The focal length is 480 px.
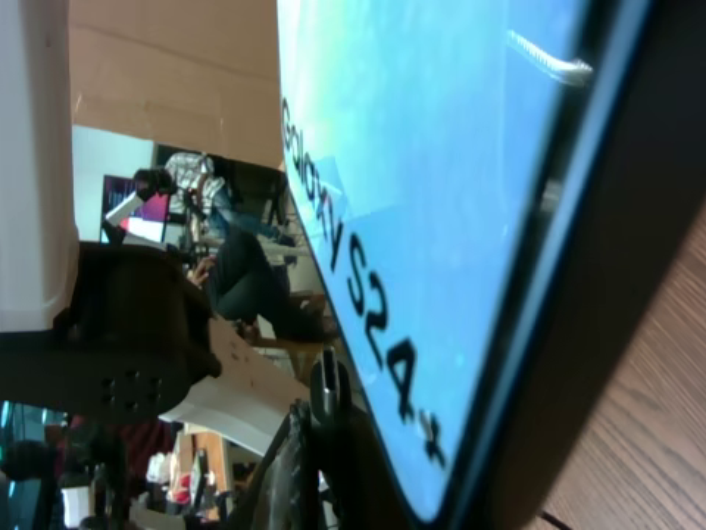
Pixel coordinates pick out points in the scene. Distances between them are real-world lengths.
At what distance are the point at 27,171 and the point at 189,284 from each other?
13.6 cm

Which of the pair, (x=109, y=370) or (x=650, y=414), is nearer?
(x=109, y=370)

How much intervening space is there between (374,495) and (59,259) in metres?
0.218

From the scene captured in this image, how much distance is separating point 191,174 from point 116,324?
362.3 centimetres

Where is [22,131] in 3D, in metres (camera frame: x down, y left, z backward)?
(-0.052, 0.128, -0.181)

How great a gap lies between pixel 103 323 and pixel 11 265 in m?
0.055

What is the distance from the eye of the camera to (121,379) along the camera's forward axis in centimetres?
25.2

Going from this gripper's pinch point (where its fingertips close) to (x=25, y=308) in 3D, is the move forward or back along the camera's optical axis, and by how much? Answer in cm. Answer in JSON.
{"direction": "forward", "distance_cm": 12.6}

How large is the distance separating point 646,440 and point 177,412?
324 millimetres

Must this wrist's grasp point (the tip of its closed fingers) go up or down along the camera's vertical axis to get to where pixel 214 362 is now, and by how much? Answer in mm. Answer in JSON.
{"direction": "down", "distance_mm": 27}

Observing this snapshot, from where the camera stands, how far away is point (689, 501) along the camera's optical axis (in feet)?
1.035

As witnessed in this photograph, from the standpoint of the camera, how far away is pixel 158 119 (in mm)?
739

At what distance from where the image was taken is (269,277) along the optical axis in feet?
6.942

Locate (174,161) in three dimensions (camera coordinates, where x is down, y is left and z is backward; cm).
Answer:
(-78.8, 135.7, -358.6)

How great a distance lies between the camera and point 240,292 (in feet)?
6.587

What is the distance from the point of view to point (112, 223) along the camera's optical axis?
2207 mm

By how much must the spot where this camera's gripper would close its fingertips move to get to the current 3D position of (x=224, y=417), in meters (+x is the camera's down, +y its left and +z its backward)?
(0.068, 0.085, -0.225)

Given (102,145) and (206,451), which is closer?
(206,451)

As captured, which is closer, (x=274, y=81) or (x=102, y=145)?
(x=274, y=81)

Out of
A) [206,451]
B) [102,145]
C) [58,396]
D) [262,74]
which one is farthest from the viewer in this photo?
[102,145]

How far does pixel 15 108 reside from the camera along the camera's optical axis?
0.175 metres

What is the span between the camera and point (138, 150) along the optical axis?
11.297 feet

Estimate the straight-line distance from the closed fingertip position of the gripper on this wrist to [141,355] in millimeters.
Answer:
191

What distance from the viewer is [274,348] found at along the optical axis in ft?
7.234

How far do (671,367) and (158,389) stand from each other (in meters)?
0.337

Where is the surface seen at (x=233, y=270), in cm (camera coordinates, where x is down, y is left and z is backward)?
(2.3, 54.1, -214.6)

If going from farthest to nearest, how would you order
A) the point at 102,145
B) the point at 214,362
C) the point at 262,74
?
the point at 102,145 → the point at 262,74 → the point at 214,362
